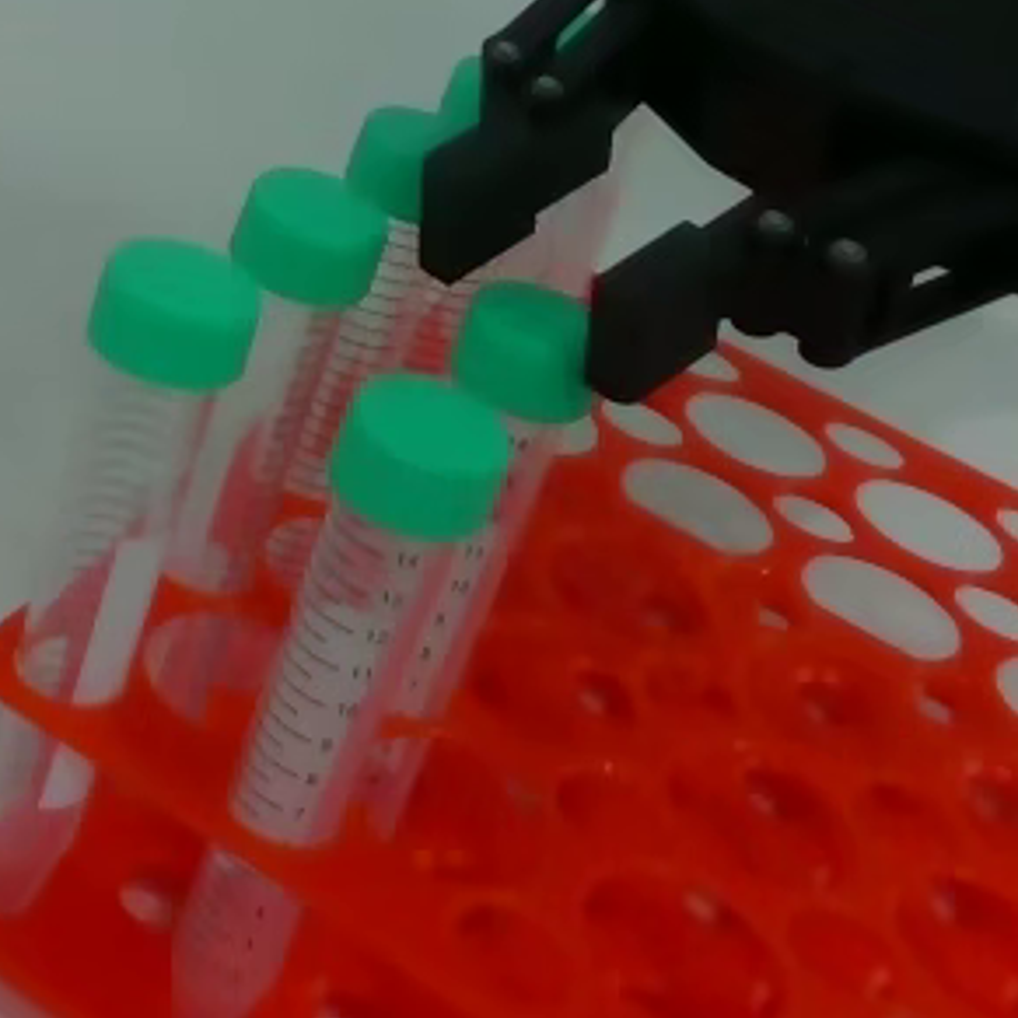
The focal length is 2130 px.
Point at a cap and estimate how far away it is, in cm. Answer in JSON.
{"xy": [526, 348], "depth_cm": 28.9}
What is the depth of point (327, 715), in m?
0.276
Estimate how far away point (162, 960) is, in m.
0.319
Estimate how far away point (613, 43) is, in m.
0.325
